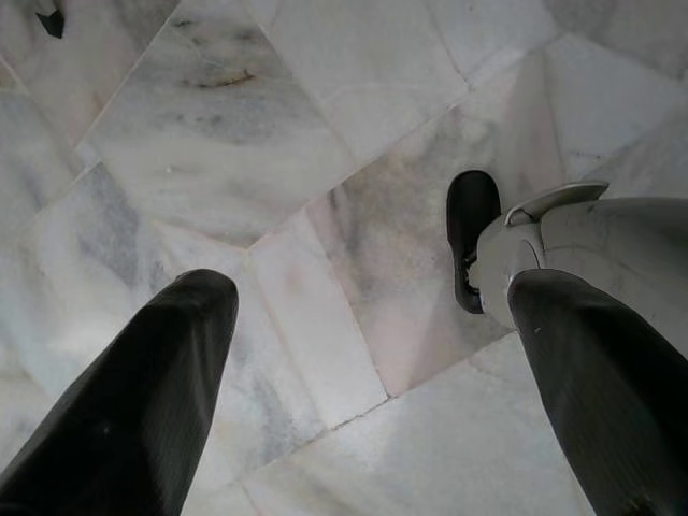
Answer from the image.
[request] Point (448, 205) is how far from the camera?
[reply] around 60.7 cm
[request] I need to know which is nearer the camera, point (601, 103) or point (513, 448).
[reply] point (601, 103)
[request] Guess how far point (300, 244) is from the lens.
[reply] around 65.5 cm
